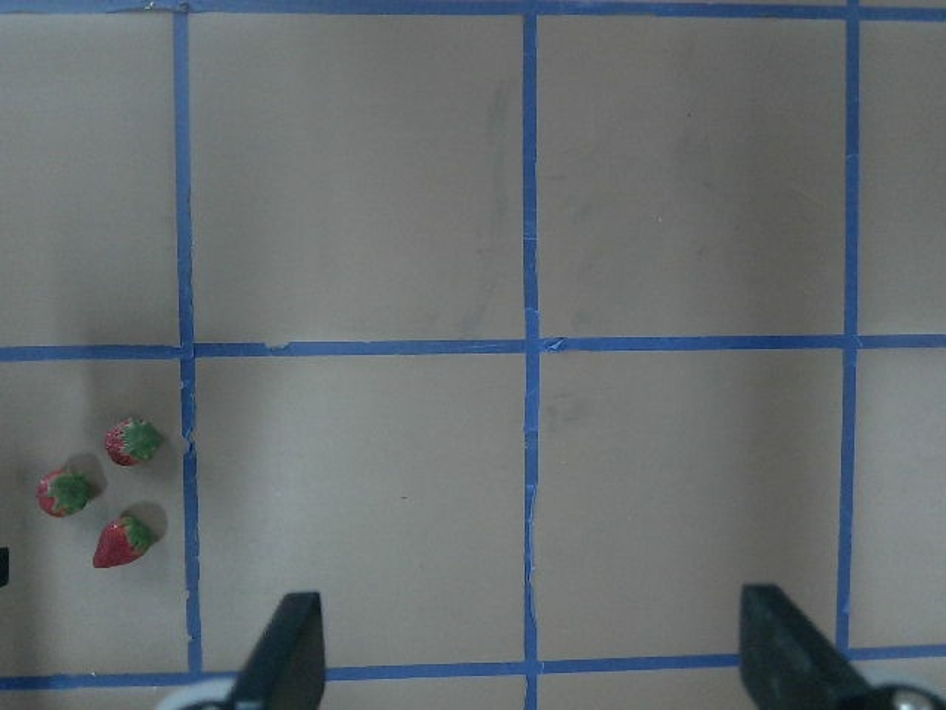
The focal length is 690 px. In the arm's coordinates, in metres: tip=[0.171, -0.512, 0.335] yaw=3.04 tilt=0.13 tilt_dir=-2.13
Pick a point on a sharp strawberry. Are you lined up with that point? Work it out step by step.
Sharp strawberry: at (64, 491)
Where the gripper would land: (470, 443)
Error right in the image ≈ -0.274 m
Error up in the image ≈ -0.023 m
Image right, in the arm's axes = (cos(yaw), sin(yaw)) = (cos(3.04), sin(3.04)) = (-0.995, 0.101)
Image up, in the arm's axes = (-sin(yaw), cos(yaw)) = (-0.101, -0.995)
Move = error right · image right + error up · image up = -0.274 · (-0.995, 0.101) + (-0.023) · (-0.101, -0.995) = (0.275, -0.005) m
Target = tip + move = (0.171, -0.512) + (0.275, -0.005) = (0.446, -0.517) m
Distance to move = √(0.275² + (-0.005)²) = 0.275 m
Lined up (within 0.02 m)? 0.275 ≥ 0.02, so no
